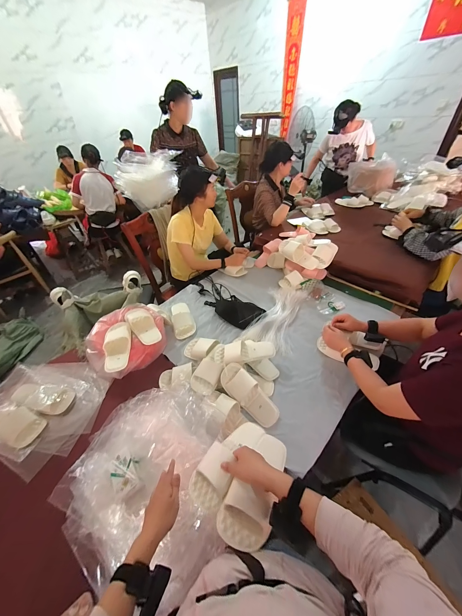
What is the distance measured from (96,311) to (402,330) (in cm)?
149.4

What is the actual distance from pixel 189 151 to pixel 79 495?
1.937 metres

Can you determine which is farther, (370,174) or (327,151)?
(327,151)

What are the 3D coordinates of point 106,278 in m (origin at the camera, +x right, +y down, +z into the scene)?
(-1.316, -0.311, 2.441)

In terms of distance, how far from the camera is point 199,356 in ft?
3.008

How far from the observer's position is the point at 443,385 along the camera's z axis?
1.932 feet

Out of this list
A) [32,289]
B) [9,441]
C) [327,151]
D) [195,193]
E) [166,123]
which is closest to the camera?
[9,441]

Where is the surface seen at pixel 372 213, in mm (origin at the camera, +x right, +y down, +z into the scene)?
(974, -651, 1591)

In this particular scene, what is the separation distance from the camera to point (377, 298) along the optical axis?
1.132 m

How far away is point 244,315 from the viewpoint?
1066 millimetres

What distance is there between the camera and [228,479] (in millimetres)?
488

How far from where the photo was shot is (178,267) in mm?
1452

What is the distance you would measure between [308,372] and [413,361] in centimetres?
32.6

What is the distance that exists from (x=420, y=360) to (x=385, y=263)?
643 millimetres

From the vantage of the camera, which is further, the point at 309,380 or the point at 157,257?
the point at 157,257

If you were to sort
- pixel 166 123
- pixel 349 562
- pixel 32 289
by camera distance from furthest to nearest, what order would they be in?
pixel 32 289, pixel 166 123, pixel 349 562

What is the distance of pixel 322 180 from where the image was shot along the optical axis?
2144 millimetres

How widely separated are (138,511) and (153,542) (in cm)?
20.9

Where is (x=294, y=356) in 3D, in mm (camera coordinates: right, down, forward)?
(257, 198, 938)

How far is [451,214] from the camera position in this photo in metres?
1.233

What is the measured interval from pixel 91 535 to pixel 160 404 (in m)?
0.321

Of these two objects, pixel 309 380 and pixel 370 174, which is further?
pixel 370 174

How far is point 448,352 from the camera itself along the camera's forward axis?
1.942 ft
